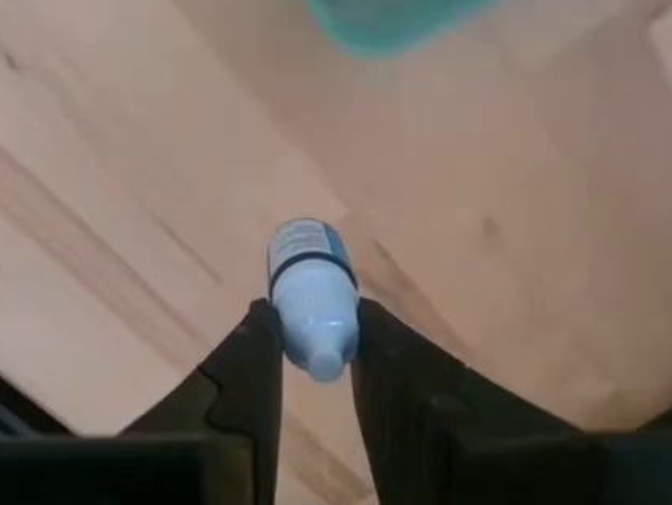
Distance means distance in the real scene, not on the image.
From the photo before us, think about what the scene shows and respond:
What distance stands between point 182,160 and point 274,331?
5.85 inches

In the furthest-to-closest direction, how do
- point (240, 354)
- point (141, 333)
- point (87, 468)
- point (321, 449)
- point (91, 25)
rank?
1. point (321, 449)
2. point (141, 333)
3. point (91, 25)
4. point (240, 354)
5. point (87, 468)

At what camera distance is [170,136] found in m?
0.21

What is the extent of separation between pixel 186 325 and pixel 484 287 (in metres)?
0.14

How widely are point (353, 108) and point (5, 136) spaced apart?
0.470 feet

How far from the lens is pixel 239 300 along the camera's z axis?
244 millimetres

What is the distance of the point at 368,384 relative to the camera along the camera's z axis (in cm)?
9.8

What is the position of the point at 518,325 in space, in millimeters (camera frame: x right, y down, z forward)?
(87, 35, 270)

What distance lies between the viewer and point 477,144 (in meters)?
0.23

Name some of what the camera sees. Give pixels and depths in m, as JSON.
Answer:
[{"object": "small pale-blue food coloring bottle", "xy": [313, 292], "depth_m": 0.106}]

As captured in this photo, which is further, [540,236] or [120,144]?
[540,236]

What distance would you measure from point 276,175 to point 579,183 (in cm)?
13.3

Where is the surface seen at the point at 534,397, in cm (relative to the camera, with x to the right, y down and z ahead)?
(10.1, 7.5, 28.8)

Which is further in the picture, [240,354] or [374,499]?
[374,499]

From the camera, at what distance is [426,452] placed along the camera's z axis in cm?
7.4

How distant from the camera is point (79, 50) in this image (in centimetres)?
19.5

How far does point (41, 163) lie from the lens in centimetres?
20.9

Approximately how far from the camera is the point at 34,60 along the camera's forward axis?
0.636ft
